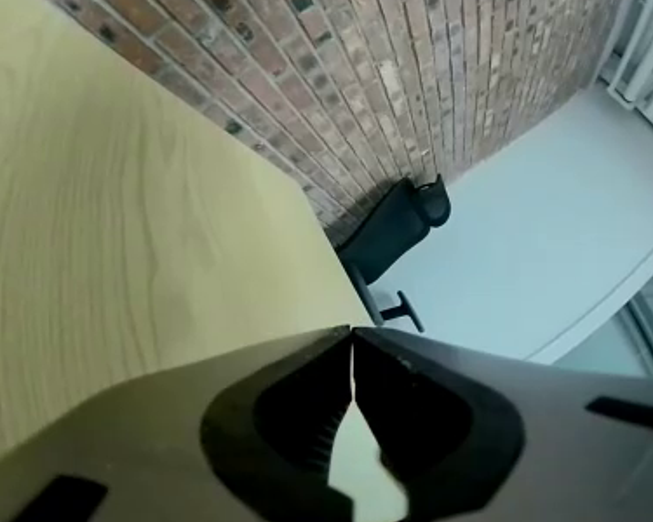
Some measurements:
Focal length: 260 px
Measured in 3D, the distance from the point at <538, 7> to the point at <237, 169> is 1116mm.
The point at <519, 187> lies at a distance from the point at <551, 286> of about 609mm.
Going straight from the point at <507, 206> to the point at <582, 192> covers 497mm.
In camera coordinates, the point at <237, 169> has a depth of 374mm.
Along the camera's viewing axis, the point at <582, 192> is 1114mm out.
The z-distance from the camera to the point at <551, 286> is 1174mm.
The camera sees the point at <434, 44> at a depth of 531mm.
